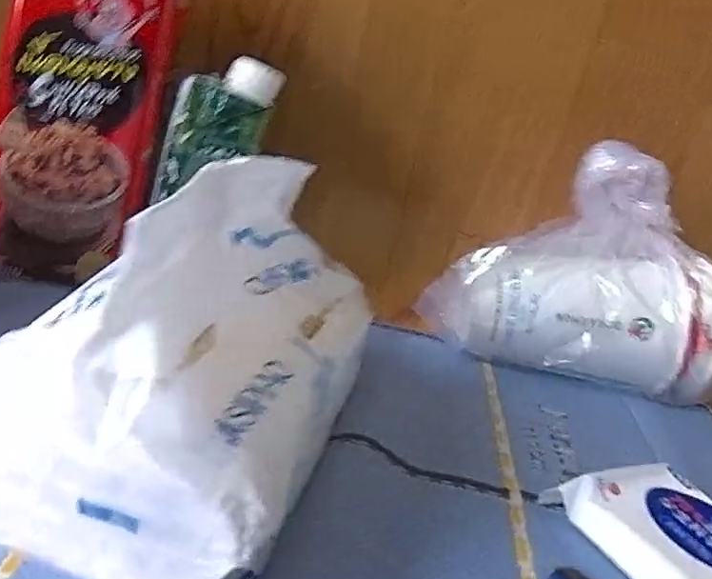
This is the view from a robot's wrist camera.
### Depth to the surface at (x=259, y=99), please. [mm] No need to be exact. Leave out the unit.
344

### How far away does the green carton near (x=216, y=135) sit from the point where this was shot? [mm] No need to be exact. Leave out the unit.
334

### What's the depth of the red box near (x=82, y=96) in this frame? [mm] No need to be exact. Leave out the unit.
316

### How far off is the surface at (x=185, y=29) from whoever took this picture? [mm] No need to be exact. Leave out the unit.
430

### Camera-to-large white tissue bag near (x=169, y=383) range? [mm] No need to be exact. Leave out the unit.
157

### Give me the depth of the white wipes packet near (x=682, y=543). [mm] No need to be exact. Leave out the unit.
224

